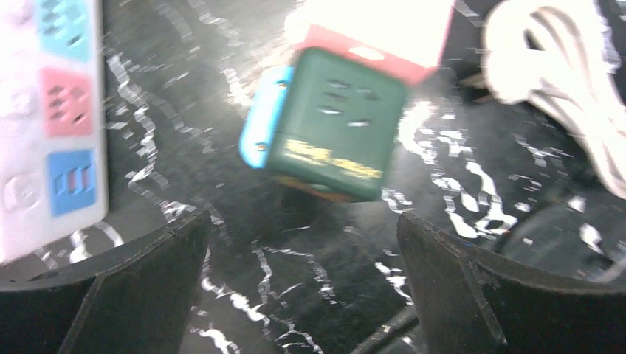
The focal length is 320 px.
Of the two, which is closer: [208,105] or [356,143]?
[356,143]

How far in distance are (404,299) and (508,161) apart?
129 mm

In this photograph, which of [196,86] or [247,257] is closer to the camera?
[196,86]

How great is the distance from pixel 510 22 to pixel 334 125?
154 mm

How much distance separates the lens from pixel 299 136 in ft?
0.427

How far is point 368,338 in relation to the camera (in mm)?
248

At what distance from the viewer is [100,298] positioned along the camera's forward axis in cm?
7.2

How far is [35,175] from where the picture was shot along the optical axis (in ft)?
0.500

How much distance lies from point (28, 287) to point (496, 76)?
8.83 inches

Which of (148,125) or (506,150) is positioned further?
(506,150)

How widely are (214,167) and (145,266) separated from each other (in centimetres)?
12.8

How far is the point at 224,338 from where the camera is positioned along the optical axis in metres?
0.237

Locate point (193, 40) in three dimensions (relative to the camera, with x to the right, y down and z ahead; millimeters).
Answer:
(-72, -88, 200)

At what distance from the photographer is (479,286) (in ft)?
0.256

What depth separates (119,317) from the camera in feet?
0.261

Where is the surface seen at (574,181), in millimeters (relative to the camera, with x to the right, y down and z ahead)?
(204, 1, 240)

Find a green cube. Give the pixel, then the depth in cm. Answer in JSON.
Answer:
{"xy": [336, 122], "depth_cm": 13.3}

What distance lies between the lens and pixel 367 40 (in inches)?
5.04
